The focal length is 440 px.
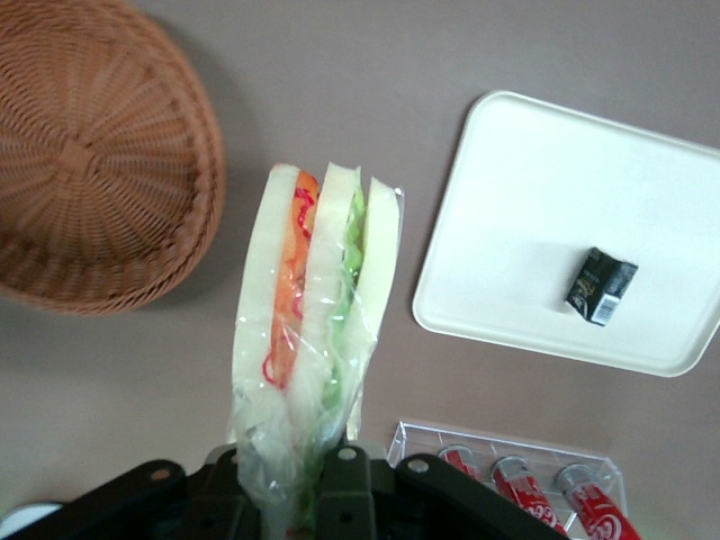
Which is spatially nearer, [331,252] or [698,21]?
[331,252]

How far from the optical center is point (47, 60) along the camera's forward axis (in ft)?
1.27

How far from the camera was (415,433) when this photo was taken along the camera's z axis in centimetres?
57.0

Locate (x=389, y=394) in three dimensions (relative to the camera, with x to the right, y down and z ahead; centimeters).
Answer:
(3.3, 14.9, 54.8)

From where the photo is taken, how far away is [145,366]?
51.3cm

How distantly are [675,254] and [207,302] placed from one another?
0.54m

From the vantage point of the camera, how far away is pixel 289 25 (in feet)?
1.32

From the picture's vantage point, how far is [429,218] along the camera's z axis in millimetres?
475

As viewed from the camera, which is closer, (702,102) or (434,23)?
(434,23)

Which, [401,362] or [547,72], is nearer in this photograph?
[547,72]

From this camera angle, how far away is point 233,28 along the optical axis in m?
0.40

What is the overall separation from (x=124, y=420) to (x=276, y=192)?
1.677ft

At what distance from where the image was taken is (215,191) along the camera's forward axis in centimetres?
39.6

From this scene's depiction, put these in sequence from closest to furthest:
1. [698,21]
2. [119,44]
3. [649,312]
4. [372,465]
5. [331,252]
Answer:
[372,465] < [331,252] < [119,44] < [698,21] < [649,312]

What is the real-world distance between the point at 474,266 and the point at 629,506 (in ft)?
1.50

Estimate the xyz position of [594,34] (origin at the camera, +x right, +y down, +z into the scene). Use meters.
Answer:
(0.225, -0.235, 0.421)

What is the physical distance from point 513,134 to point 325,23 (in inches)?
8.44

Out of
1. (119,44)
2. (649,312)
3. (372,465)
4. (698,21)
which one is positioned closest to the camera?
(372,465)

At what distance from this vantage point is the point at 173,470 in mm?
107

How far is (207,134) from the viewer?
1.249ft

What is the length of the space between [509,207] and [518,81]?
0.13 metres

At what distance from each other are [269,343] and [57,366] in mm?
511

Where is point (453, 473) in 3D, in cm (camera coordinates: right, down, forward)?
(2.2, 4.8, 10.6)
